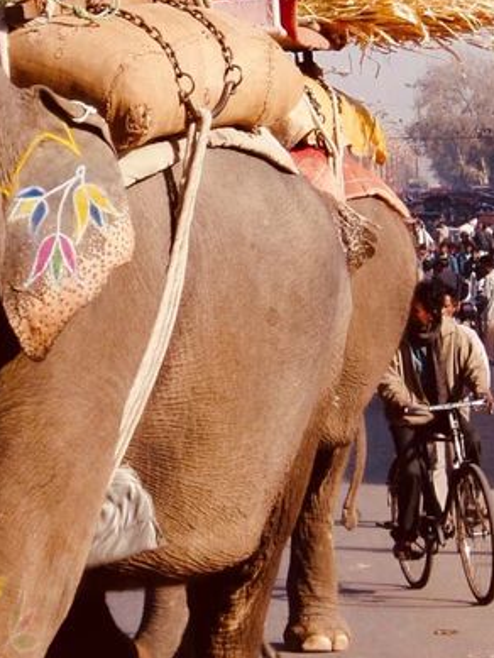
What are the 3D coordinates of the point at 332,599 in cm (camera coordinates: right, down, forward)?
(38, 120, 1114)

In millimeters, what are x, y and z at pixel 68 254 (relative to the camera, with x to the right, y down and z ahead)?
(-423, -176, 5888)

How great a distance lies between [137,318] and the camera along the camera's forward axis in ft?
21.2

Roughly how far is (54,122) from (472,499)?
23.1 feet

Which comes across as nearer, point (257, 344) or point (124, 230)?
point (124, 230)

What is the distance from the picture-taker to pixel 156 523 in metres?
6.91

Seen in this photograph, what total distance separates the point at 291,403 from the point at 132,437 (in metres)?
0.87

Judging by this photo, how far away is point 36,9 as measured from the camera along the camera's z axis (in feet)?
23.1

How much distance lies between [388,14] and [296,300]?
9.32 ft

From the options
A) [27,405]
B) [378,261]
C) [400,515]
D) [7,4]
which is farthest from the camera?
[400,515]

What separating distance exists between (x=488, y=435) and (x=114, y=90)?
18.5m

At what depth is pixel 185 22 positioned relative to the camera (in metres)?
7.38

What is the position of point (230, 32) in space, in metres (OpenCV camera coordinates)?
(-0.05, -0.90, 7.60)

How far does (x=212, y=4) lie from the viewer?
819 centimetres

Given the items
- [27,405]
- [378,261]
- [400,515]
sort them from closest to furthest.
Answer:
[27,405], [378,261], [400,515]

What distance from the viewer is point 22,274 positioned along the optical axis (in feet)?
19.0

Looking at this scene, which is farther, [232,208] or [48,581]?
[232,208]

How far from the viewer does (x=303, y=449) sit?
26.0 feet

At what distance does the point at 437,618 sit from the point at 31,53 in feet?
19.2

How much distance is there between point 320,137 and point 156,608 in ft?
6.24

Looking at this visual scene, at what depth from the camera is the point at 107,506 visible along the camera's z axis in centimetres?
665

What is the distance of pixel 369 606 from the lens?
41.4 ft
